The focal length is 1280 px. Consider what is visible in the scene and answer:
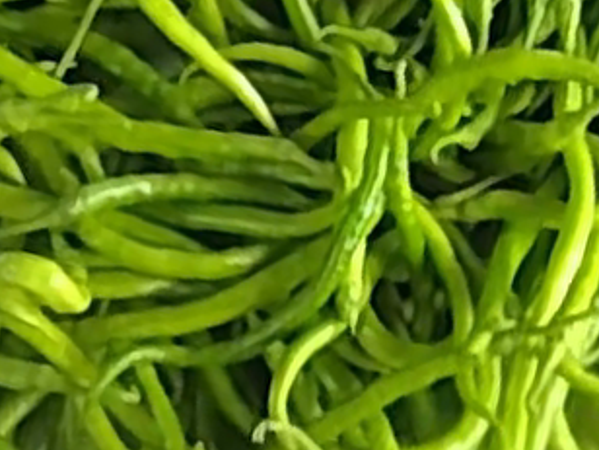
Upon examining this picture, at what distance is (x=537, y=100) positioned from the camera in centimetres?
74.0

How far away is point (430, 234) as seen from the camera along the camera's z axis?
65.9 centimetres

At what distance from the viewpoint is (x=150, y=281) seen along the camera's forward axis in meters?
0.683

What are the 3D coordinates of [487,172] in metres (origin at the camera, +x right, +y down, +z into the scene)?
(0.108, -0.030, 0.740)

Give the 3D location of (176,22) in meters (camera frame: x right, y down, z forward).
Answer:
(-0.063, -0.103, 0.665)

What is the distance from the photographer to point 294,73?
2.327 feet

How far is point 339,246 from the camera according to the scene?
61.7cm

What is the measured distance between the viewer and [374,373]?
2.093 ft

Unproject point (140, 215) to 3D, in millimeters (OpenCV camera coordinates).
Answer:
(-84, -5, 684)

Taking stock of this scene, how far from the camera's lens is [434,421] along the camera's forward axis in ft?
2.240

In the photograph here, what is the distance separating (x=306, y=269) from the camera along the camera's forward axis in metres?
0.651

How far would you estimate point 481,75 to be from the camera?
65.0cm

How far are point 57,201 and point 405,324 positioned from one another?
204 mm
